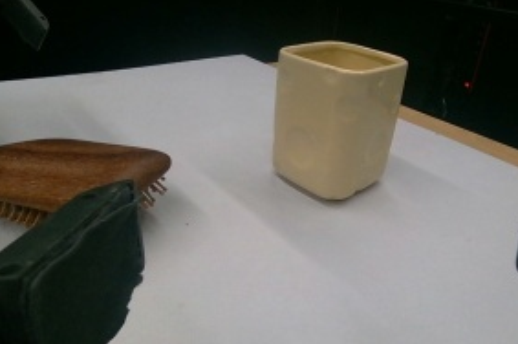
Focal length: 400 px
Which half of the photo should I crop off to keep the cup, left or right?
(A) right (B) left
(B)
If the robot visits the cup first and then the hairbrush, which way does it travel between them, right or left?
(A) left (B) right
(A)
